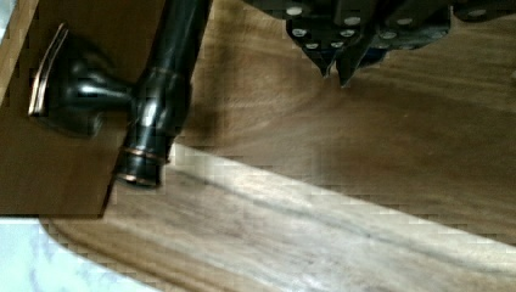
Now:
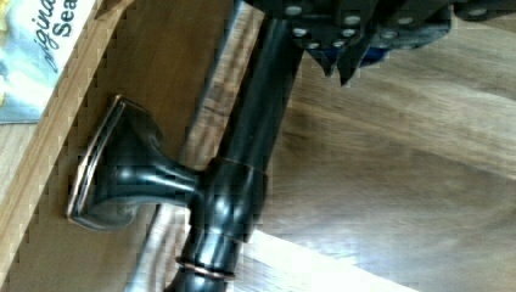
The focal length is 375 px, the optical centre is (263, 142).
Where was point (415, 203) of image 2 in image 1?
[242, 95]
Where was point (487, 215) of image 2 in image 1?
[297, 99]
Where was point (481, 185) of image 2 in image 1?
[294, 76]
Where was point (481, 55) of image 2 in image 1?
out of view
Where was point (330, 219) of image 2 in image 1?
hidden
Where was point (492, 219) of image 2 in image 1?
[301, 102]
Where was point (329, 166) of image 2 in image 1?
hidden
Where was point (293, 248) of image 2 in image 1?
hidden
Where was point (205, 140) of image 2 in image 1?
hidden
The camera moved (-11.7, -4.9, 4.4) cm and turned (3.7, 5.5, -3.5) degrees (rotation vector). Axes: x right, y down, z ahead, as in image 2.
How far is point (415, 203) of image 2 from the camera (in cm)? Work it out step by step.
Match in image 1: (242, 95)
Lens distortion: small
Without the rotation = (242, 95) rotated by (-3.7, -5.5, 3.5) degrees = (208, 117)
Parallax in x = 208 - 415 = -207 px
Pixels from centre = 208 - 263 = -55 px
Depth = (focal length * move right - pixels from centre * move ahead) / parallax = (375 * (-11.7) - (-55) * 4.4) / (-207) = (-4387.5 - (-242)) / (-207) = -4145.5 / (-207) = 20.0 cm
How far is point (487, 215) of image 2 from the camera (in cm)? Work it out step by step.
Match in image 1: (297, 99)
Lens distortion: small
Without the rotation = (297, 99) rotated by (-3.7, -5.5, 3.5) degrees = (263, 125)
Parallax in x = 263 - 487 = -224 px
Pixels from centre = 263 - 263 = 0 px
Depth = (focal length * move right - pixels from centre * move ahead) / parallax = (375 * (-11.7) - 0 * 4.4) / (-224) = (-4387.5 - 0) / (-224) = -4387.5 / (-224) = 19.6 cm
